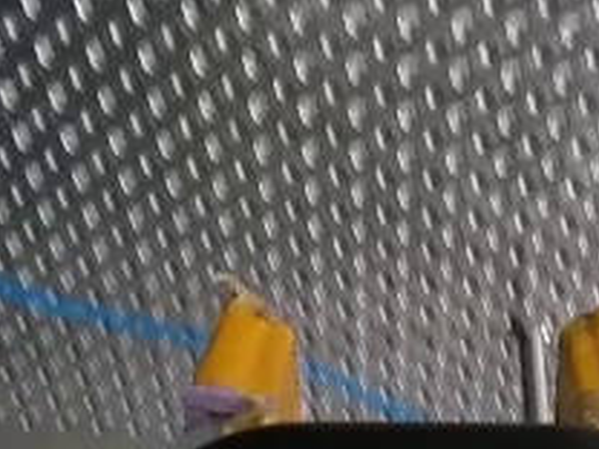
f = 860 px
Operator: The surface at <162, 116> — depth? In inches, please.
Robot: 14.3 inches
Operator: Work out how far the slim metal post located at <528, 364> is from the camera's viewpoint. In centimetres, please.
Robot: 39.9 centimetres
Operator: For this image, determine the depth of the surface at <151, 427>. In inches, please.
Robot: 19.7 inches
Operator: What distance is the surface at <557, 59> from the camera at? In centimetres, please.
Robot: 31.7 centimetres
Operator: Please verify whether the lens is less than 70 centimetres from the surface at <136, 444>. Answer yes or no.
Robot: yes
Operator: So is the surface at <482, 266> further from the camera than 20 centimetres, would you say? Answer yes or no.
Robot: yes
